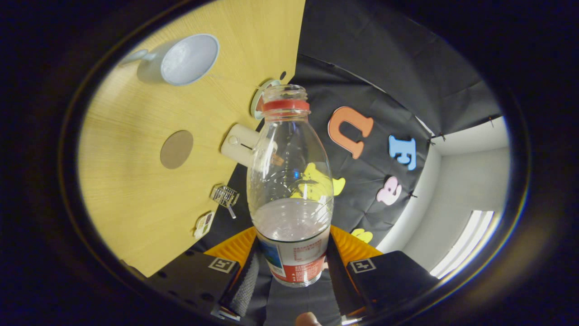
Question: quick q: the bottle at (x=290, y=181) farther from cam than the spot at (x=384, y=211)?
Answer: nope

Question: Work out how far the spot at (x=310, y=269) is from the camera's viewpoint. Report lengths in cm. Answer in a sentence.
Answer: Relative to the camera, the spot at (x=310, y=269) sits at a depth of 9.9 cm.

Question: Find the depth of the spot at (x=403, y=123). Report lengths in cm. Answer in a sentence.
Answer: In camera coordinates, the spot at (x=403, y=123) has a depth of 92.5 cm.

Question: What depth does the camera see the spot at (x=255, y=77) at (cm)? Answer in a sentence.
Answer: The camera is separated from the spot at (x=255, y=77) by 39.7 cm.

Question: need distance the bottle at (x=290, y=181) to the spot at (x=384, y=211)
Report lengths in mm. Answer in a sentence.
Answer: distance from the bottle at (x=290, y=181) to the spot at (x=384, y=211) is roughly 1243 mm

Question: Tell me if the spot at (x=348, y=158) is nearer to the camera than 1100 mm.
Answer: yep

